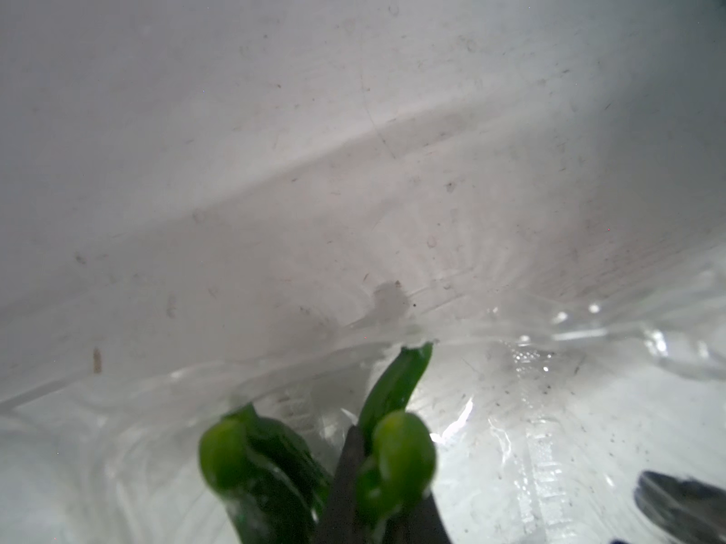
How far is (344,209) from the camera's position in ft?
0.369

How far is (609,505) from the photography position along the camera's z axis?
0.146 meters

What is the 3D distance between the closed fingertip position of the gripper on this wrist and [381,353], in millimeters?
31

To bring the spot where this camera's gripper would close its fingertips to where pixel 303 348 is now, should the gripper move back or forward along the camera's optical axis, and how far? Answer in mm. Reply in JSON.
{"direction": "forward", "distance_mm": 20}

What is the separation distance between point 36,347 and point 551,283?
19.0 centimetres

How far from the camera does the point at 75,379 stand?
0.344 feet

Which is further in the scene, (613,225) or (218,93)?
(613,225)

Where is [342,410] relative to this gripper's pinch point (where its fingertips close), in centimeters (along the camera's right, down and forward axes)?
(-1.0, 0.2, 2.4)

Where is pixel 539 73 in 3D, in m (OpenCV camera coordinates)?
(0.070, -0.074, 0.119)

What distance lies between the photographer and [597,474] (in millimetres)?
143

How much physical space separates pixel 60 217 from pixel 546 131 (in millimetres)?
177

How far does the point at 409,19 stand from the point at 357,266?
8.6cm

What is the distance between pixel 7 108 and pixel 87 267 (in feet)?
0.163

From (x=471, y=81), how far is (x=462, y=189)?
3.8cm

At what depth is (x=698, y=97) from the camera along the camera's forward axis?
13.1 cm

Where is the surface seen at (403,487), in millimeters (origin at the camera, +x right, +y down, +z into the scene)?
(9, 44, 67)

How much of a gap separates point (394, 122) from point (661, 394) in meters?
0.172

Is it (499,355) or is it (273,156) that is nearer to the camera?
(273,156)

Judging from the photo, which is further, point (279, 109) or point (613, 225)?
point (613, 225)

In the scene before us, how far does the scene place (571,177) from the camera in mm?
125

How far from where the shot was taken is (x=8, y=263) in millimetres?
98

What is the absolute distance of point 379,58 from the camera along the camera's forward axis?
0.357 ft

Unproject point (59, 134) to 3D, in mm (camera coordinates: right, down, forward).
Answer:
(-96, -41, 97)

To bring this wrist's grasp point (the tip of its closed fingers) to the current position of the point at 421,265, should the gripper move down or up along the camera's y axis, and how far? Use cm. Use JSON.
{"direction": "up", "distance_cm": 5.1}

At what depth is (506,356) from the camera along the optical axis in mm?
129
